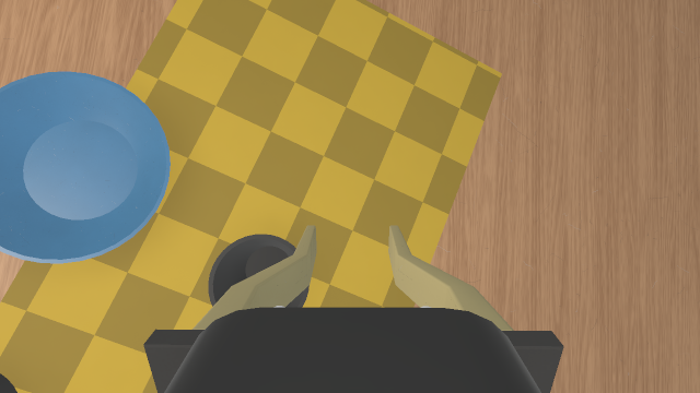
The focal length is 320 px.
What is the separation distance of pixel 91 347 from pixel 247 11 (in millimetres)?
329

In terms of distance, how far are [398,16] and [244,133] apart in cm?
20.4

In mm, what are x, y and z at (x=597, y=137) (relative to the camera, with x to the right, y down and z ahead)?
(286, -69, 366)

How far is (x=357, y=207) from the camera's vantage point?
0.309 m

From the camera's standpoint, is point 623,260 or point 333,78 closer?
point 333,78

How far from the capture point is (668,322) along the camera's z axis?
1.180 ft

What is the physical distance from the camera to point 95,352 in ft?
0.857

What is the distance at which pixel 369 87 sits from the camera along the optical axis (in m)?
0.323

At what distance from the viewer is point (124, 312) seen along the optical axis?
10.52 inches

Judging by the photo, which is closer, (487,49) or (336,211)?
(336,211)

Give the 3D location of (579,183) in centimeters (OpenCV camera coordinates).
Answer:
(25.8, -1.4, 35.6)

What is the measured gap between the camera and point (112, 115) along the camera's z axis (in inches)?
10.68

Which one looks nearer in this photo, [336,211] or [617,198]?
[336,211]

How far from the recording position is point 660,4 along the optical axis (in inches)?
15.73

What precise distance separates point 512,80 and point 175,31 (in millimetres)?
350

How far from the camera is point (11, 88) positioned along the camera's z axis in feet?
0.811

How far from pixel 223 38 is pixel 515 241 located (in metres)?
0.359
